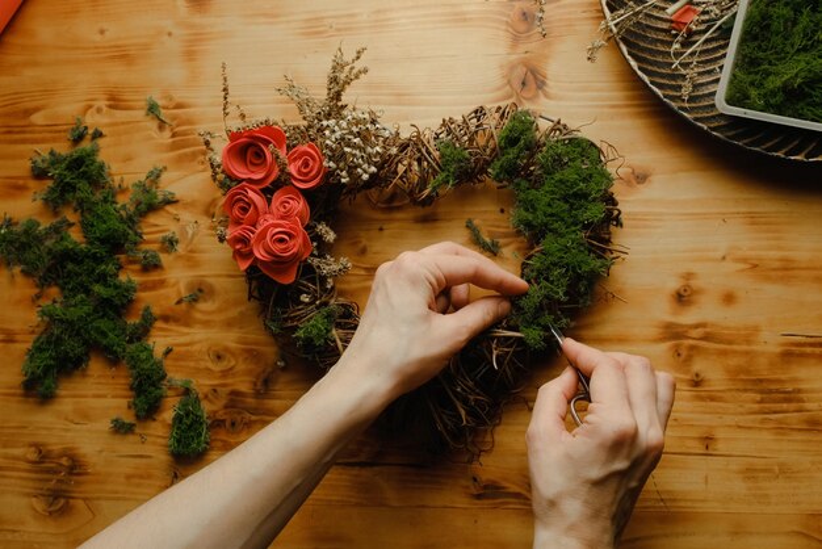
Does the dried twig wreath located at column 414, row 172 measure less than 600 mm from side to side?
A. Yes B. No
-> A
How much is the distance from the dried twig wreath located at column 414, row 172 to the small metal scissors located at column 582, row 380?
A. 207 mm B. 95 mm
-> A
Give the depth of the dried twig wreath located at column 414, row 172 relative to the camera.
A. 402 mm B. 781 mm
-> B
